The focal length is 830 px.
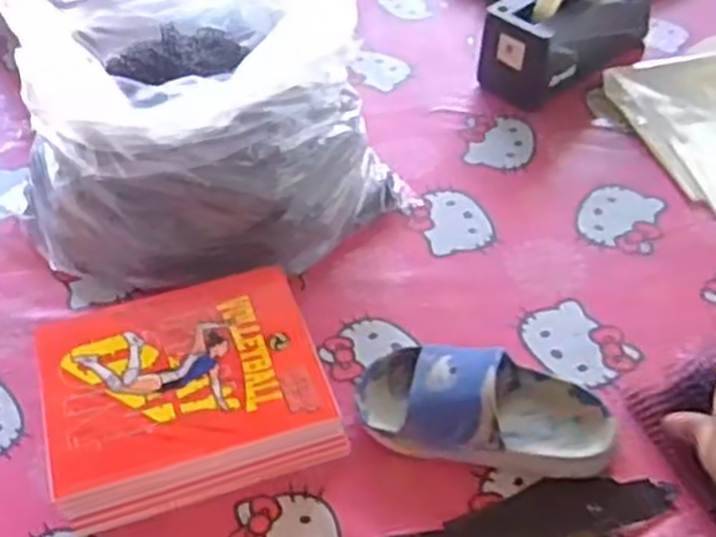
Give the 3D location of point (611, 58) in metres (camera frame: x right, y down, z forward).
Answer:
(0.268, -0.224, 0.907)

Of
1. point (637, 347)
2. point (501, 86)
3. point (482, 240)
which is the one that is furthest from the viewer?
point (501, 86)

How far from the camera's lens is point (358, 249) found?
740 mm

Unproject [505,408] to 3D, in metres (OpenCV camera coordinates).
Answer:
(0.107, 0.102, 0.638)

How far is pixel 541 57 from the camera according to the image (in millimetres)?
815

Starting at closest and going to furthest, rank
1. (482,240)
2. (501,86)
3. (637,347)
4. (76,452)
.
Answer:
1. (76,452)
2. (637,347)
3. (482,240)
4. (501,86)

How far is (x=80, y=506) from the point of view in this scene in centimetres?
54.5

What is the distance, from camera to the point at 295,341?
2.034ft

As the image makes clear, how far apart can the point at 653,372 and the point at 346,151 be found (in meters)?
0.294

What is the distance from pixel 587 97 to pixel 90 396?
23.50 inches

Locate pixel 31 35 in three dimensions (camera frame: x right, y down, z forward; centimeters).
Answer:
(-25.9, -18.5, 62.8)

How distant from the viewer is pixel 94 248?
67.9 cm

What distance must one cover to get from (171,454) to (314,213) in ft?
0.761

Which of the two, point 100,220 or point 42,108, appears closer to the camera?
point 42,108

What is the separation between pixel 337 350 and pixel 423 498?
136mm

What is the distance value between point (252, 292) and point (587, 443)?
262 millimetres

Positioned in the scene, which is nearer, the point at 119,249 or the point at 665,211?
the point at 119,249

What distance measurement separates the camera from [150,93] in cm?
57.4

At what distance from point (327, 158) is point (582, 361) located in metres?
0.254

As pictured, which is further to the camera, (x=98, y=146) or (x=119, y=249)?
(x=119, y=249)

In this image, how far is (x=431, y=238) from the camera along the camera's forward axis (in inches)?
29.77

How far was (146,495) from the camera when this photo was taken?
0.557 meters

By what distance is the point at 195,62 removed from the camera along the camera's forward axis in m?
0.665
